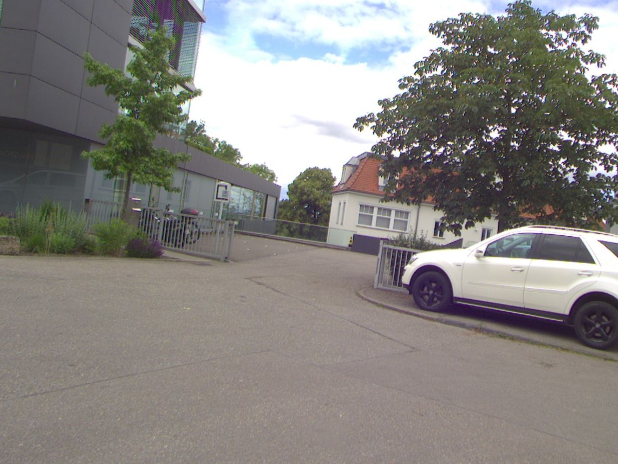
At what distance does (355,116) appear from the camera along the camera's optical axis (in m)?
14.5

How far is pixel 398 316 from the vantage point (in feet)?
30.0

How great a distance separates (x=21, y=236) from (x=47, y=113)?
383 cm

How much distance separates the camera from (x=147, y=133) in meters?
12.8

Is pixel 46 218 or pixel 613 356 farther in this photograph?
pixel 46 218

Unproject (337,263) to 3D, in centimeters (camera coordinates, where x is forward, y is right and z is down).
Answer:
(2042, 112, 115)

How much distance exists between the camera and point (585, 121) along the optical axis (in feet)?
34.8

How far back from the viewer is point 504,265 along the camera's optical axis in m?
8.90

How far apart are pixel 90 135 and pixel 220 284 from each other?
29.8 ft

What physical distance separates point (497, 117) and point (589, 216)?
10.7 ft

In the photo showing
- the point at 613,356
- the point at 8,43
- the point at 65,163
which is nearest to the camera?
the point at 613,356

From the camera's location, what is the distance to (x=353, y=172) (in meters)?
41.8

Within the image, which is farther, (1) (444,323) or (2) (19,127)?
(2) (19,127)

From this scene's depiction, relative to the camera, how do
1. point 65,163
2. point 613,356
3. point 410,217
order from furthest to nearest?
point 410,217
point 65,163
point 613,356

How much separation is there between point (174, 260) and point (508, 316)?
8051mm

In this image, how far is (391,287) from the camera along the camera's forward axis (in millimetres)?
12966

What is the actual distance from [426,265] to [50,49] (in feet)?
37.2

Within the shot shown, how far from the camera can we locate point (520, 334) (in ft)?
27.5

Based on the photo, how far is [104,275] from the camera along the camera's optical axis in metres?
9.56

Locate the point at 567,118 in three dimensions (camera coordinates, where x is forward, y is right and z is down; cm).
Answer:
(1107, 567, -238)

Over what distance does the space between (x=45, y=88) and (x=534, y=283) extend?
13.0 metres

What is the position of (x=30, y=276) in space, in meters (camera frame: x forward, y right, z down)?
(8.34, -3.99, 0.62)

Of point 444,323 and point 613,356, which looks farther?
point 444,323
